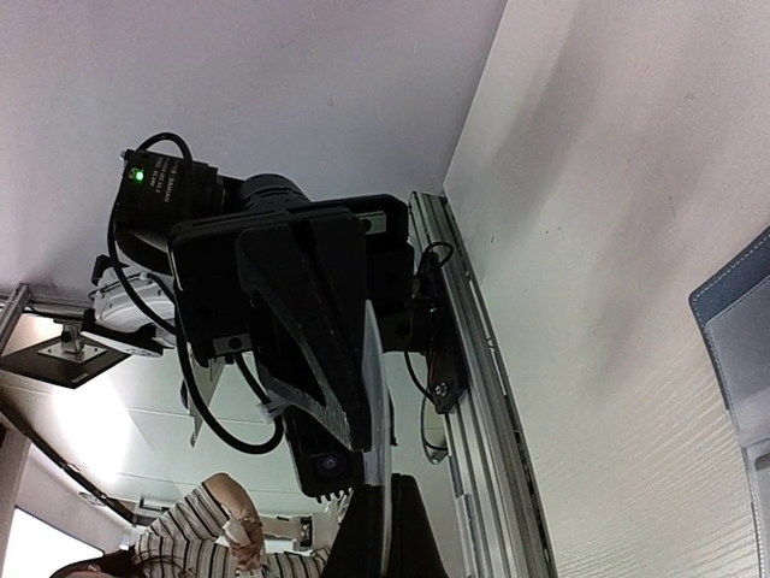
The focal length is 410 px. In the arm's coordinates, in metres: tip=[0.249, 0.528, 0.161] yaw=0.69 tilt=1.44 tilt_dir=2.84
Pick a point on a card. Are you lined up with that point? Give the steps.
Card: at (377, 397)
Where the gripper would land if lowered vertically: (731, 444)
Offset right in the image ≈ 0.006 m (measured in the arm's xy plane; from this camera angle, the point appears left of the landing spot)
Offset up in the image ≈ 0.026 m
Image right, in the arm's axes = (cos(yaw), sin(yaw)) = (cos(0.69), sin(0.69)) = (0.771, 0.637)
Image up, in the arm's axes = (-sin(yaw), cos(yaw)) = (-0.637, 0.771)
Move = offset right * image right + offset up * image up = 0.006 * (0.771, 0.637) + 0.026 * (-0.637, 0.771) = (-0.012, 0.024) m
New position = tip + move = (0.249, 0.528) + (-0.012, 0.024) = (0.237, 0.552) m
Distance to move = sqrt((-0.012)^2 + 0.024^2) = 0.027 m
Lined up (within 0.02 m)? 0.027 >= 0.02, so no
